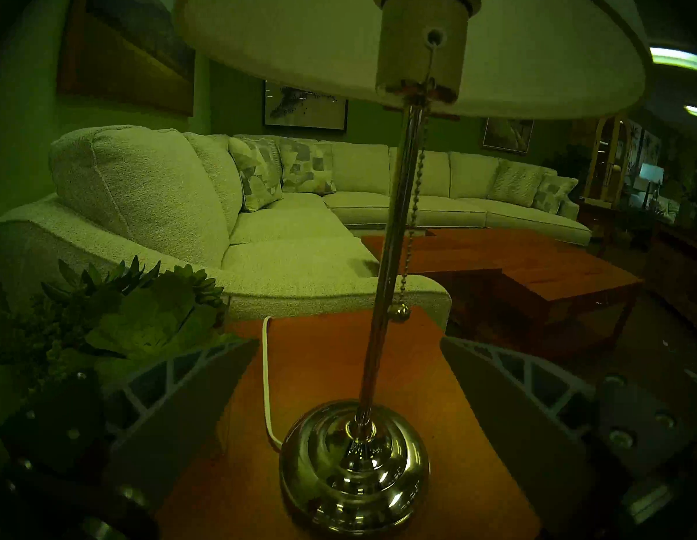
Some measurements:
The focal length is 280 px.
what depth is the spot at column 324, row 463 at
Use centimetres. 23.9 centimetres
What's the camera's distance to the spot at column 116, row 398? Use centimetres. 5.8 centimetres
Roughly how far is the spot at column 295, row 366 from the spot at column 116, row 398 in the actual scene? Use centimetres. 36.3 centimetres
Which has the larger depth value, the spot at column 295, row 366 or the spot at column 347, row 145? The spot at column 347, row 145
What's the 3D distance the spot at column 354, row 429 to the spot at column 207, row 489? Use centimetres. 15.8 centimetres
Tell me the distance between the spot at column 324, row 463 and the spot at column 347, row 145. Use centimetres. 250.3 centimetres
